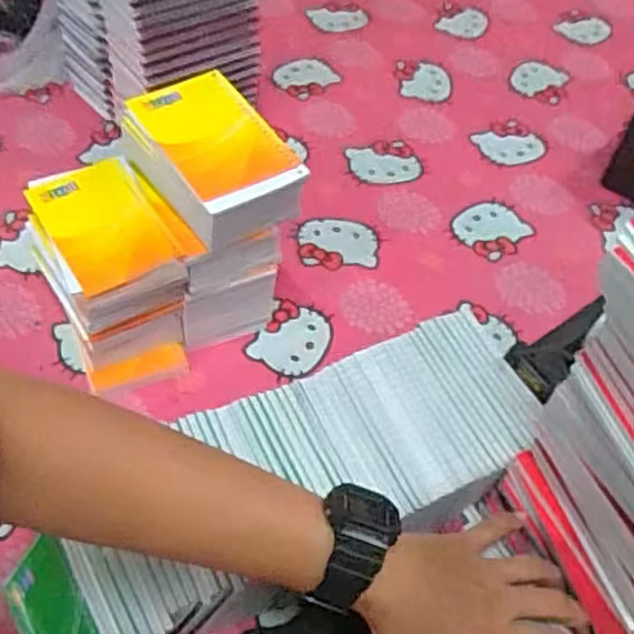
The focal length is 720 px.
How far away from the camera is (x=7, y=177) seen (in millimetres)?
762

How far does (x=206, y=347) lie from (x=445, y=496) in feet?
0.85

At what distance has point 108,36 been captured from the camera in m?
0.76

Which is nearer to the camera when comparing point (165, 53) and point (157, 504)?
point (157, 504)

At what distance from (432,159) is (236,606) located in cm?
55.1

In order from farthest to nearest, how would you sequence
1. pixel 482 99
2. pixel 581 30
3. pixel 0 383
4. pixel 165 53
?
pixel 581 30 > pixel 482 99 > pixel 165 53 > pixel 0 383

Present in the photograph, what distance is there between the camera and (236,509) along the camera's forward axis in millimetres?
353

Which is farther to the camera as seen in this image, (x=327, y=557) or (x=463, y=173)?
(x=463, y=173)

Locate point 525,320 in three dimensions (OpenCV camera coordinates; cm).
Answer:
(19.4, 0.7, 69.2)

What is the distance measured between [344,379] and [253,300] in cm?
13.4

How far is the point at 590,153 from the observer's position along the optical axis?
33.84 inches

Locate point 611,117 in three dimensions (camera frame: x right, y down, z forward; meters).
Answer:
(0.347, -0.229, 0.907)

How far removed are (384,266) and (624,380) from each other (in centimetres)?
36.0

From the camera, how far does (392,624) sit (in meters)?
0.37

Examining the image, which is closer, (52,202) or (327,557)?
(327,557)

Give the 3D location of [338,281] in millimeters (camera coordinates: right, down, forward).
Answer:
(19, -30, 700)

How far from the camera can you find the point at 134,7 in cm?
71.1

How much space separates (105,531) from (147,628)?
0.11 m

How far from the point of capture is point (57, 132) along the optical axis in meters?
0.82

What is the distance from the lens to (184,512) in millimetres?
347

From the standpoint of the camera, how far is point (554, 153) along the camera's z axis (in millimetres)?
857

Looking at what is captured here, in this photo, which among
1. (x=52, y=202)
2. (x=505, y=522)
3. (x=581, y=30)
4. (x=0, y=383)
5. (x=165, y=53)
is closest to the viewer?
(x=0, y=383)

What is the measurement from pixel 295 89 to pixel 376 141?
0.430 ft
